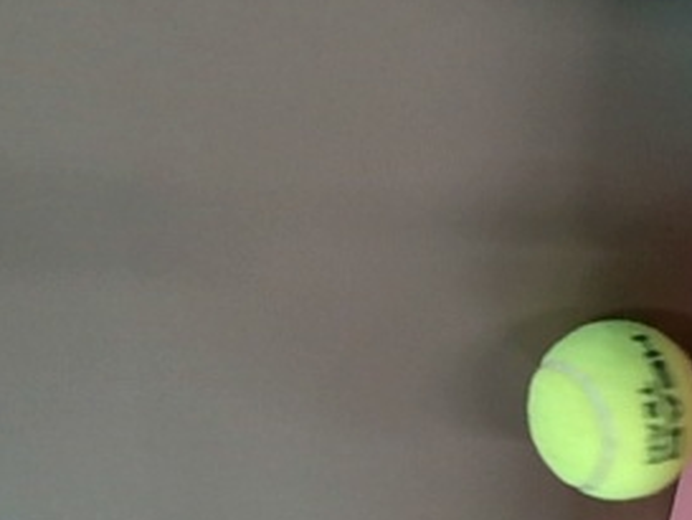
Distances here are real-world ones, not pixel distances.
straight-line distance pixel <586, 145> to pixel <328, 488> = 18.9 centimeters
dist pixel <571, 493> to pixel <505, 135> = 17.6 centimeters
pixel <571, 493> camera distance = 42.3 centimeters
